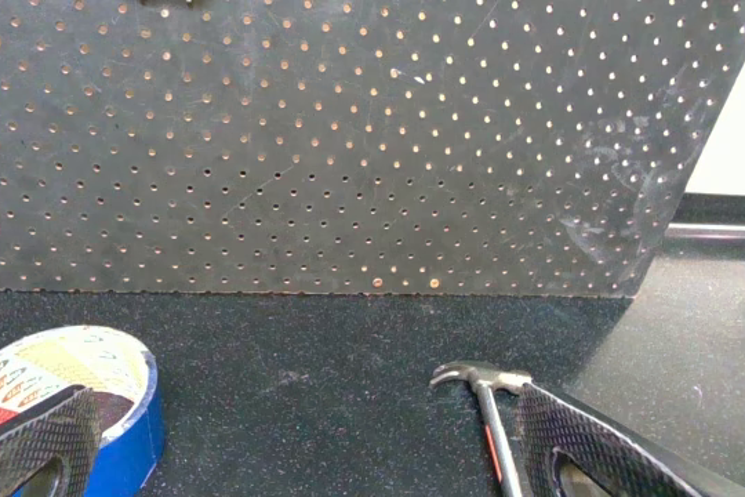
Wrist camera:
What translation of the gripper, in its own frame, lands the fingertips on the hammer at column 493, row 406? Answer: 11.3 cm right; 14.5 cm down; 13.2 cm forward
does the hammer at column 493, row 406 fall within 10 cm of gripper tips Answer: no
